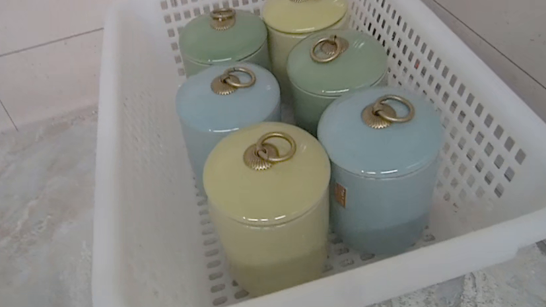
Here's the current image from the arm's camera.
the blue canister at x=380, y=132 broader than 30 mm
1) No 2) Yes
2

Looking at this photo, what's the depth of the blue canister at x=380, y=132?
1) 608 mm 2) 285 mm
2

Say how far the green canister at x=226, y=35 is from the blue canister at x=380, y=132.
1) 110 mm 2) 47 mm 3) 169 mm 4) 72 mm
3

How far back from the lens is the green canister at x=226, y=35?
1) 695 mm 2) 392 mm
2

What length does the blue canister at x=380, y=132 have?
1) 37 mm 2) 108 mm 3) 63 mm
2

